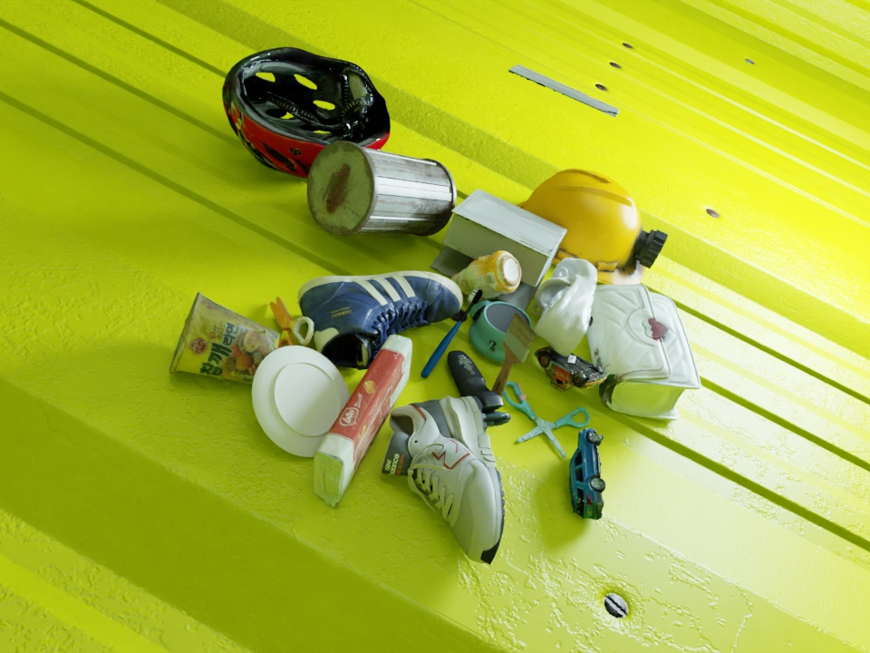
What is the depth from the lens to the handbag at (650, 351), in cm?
122.6
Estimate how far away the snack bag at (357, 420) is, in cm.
98.5
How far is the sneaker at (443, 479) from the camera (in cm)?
95.9
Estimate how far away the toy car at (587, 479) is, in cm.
104.6
